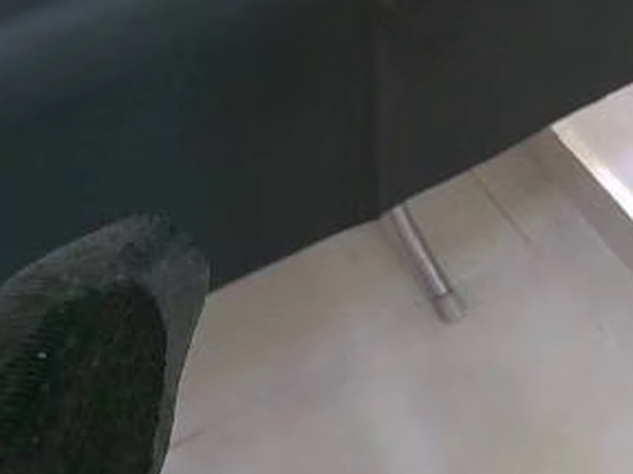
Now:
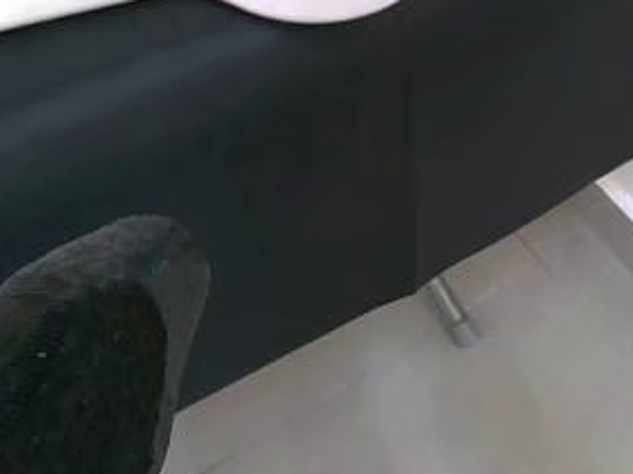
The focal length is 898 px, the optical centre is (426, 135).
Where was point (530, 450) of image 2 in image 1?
[513, 426]
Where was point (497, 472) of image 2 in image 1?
[479, 446]
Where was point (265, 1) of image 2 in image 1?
out of view
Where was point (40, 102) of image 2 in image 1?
out of view
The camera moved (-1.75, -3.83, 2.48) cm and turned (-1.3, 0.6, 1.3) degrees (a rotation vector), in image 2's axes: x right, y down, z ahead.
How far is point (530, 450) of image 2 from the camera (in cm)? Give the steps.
In image 1: (513, 426)
Lens distortion: small
Corrected for the turn = (513, 426) rotated by (1.3, -0.6, -1.3) degrees = (509, 401)
Disparity in y = 401 − 450 = -49 px
Pixels from centre = 401 − 135 = 266 px
Depth = (focal length × move down − pixels from centre × move ahead) ÷ disparity = (898 × (-3.83) − 266 × 2.48) ÷ (-49) = (-3439.34 − 659.68) ÷ (-49) = -4099.02 ÷ (-49) = 83.7 cm
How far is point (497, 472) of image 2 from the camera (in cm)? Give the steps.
In image 1: (479, 446)
Lens distortion: small
Corrected for the turn = (479, 446) rotated by (1.3, -0.6, -1.3) degrees = (476, 422)
Disparity in y = 422 − 472 = -50 px
Pixels from centre = 422 − 135 = 287 px
Depth = (focal length × move down − pixels from centre × move ahead) ÷ disparity = (898 × (-3.83) − 287 × 2.48) ÷ (-50) = (-3439.34 − 711.76) ÷ (-50) = -4151.1 ÷ (-50) = 83.0 cm
